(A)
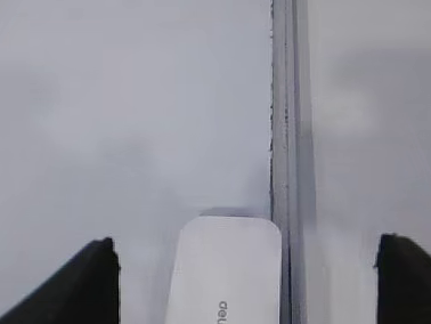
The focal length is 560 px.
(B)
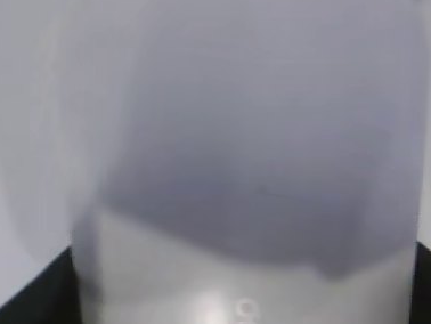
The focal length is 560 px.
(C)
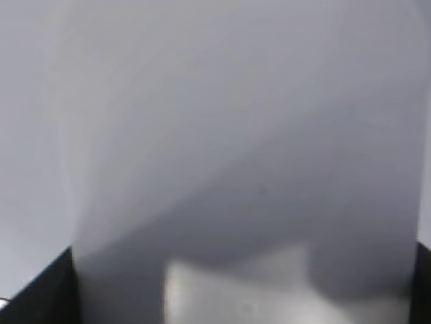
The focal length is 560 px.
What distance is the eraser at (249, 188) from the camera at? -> Somewhere near 9.7 cm.
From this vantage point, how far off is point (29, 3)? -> Approximately 21.8 cm.
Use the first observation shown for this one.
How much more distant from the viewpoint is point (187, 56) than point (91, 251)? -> Depth difference is 33.6 cm.
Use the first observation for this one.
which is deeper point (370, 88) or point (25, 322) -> It's point (370, 88).
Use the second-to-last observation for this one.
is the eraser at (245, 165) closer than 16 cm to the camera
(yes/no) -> Yes
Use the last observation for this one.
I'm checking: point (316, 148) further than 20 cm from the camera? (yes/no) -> No
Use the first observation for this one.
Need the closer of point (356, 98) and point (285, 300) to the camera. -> It's point (285, 300).
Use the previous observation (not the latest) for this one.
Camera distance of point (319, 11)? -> I'd say 8.9 cm.
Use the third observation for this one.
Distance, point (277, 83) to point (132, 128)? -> Somewhere around 2.6 cm.
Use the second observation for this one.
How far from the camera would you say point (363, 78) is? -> 9.1 cm from the camera.
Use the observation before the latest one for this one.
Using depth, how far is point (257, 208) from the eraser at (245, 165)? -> Approximately 0.8 cm.
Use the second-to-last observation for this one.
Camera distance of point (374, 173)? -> Its depth is about 9.5 cm.
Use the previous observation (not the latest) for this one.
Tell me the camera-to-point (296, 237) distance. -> 9.9 cm.
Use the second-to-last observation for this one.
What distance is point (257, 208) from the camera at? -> Around 9.7 cm.
